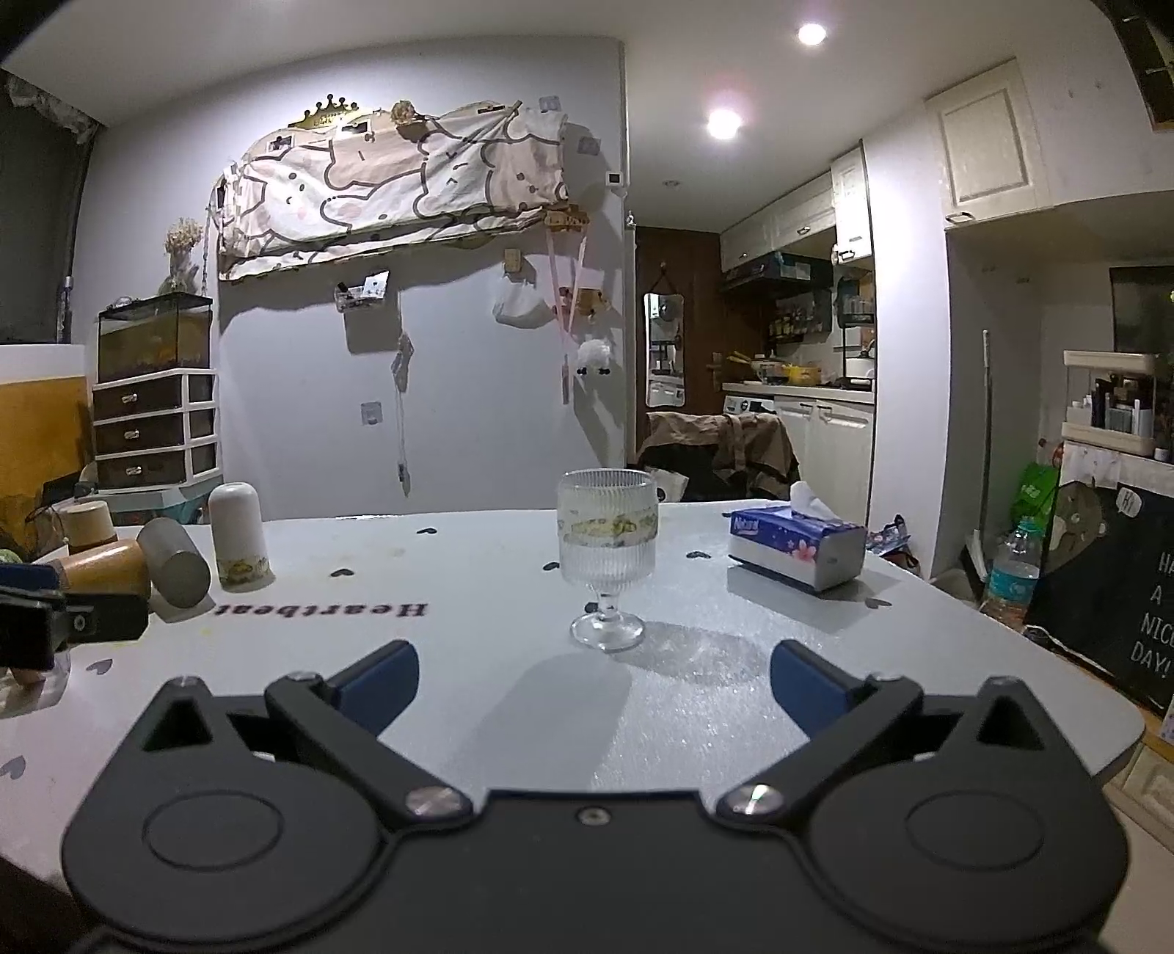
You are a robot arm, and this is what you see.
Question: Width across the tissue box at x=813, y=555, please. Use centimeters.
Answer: 6.4 centimeters

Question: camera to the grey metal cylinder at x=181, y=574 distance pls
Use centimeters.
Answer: 42.1 centimeters

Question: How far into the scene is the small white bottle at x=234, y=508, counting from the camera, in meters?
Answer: 0.499 meters

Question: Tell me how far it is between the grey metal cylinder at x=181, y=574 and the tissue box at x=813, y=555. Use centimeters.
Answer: 61.3 centimeters

